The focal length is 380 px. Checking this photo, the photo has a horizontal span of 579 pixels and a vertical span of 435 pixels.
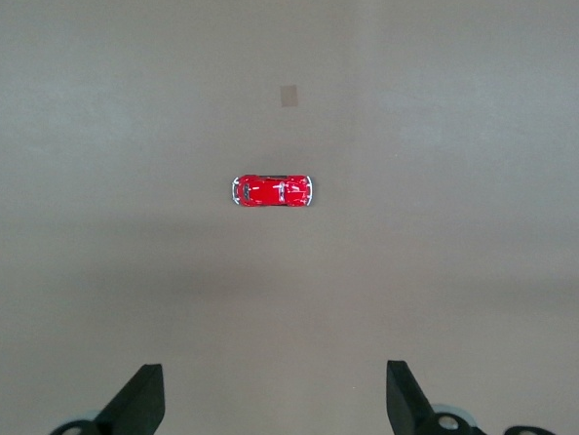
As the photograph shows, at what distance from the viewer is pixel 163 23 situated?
0.54 meters

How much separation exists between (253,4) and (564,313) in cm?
65.6

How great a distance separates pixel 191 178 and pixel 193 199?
1.21 inches

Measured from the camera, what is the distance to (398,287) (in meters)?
0.58

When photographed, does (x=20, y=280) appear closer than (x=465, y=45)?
No

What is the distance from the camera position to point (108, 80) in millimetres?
552

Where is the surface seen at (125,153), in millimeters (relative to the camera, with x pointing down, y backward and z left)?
(-95, -569, 244)

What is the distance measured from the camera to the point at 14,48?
1.814 feet

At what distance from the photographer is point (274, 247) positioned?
0.58 m

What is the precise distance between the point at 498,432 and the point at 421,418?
2.188 ft

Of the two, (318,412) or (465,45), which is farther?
(318,412)

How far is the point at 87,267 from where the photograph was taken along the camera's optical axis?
1.980 ft

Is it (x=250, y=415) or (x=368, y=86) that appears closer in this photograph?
(x=368, y=86)

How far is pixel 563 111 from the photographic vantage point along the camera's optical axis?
1.713 feet

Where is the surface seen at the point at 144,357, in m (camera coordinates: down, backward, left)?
(0.232, -0.625, 0.240)

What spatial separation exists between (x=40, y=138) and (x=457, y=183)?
62.2cm

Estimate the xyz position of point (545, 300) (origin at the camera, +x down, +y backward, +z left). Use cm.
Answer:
(13.0, -57.0, -40.0)

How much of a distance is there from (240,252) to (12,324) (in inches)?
15.84

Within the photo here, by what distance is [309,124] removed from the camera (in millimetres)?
548

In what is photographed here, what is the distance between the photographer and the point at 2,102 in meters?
0.57

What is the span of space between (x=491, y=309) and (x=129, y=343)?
1.928 ft
